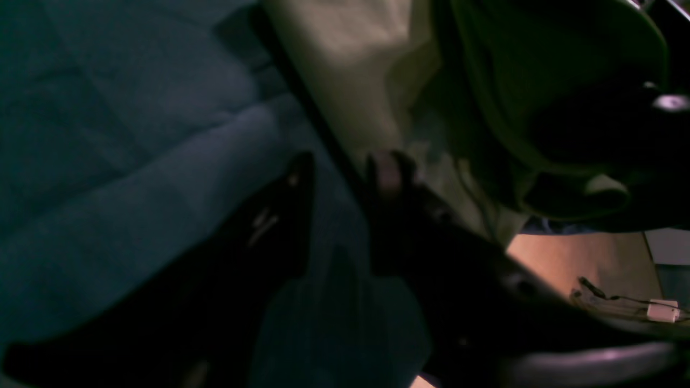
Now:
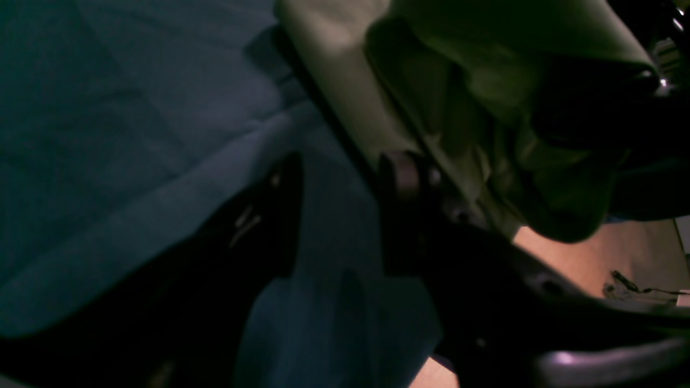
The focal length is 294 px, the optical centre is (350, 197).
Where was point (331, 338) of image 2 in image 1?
[306, 366]
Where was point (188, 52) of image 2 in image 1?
[145, 26]
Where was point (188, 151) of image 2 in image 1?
[139, 145]
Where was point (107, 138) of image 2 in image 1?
[33, 124]
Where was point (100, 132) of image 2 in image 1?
[25, 117]
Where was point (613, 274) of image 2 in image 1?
[580, 280]
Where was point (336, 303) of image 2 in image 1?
[313, 326]
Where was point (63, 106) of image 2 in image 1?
out of view
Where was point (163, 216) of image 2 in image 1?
[103, 224]
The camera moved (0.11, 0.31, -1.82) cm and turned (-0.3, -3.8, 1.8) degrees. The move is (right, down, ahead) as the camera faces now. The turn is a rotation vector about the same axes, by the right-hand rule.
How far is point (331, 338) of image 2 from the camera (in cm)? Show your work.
Match in image 1: (306, 366)
Lens distortion: small
Without the rotation = (306, 366) rotated by (0.3, 3.8, -1.8) degrees = (331, 364)
Parallax in y = 364 - 338 = 26 px
Pixels from centre = 364 - 197 = 167 px
Depth = (focal length * move down - pixels from centre * move ahead) / parallax = (294 * 0.31 - 167 * (-1.82)) / 26 = (91.14 - (-303.94)) / 26 = 395.08 / 26 = 15.2 cm
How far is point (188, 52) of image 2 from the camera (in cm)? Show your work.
Match in image 1: (145, 26)
Lens distortion: small
Without the rotation = (145, 26) rotated by (0.3, 3.8, -1.8) degrees = (167, 37)
Parallax in x = 167 - 188 = -21 px
Pixels from centre = 167 - 350 = -183 px
Depth = (focal length * move right - pixels from centre * move ahead) / parallax = (294 * 0.11 - (-183) * (-1.82)) / (-21) = (32.34 - 333.06) / (-21) = -300.72 / (-21) = 14.3 cm
